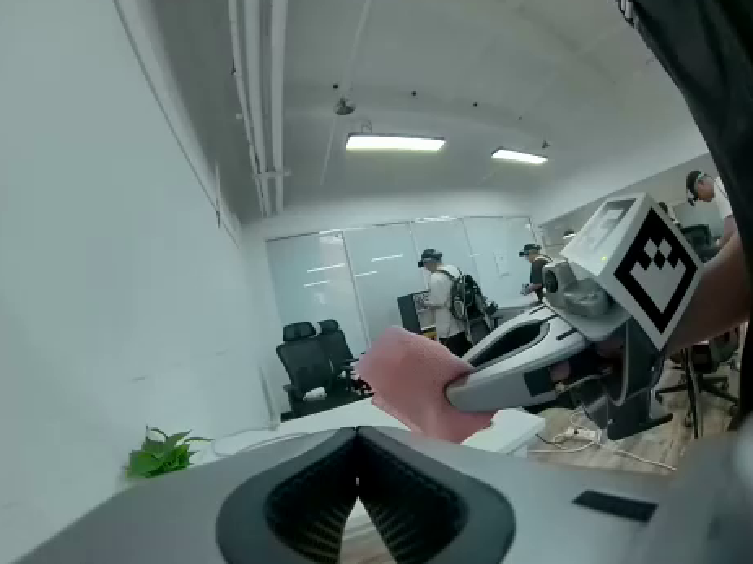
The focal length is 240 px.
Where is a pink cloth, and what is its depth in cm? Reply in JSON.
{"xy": [409, 368], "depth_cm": 19.7}
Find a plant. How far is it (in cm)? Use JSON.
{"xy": [163, 455], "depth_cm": 40.0}
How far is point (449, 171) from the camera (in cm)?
381.2
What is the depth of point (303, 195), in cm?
321.1
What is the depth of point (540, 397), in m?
0.13
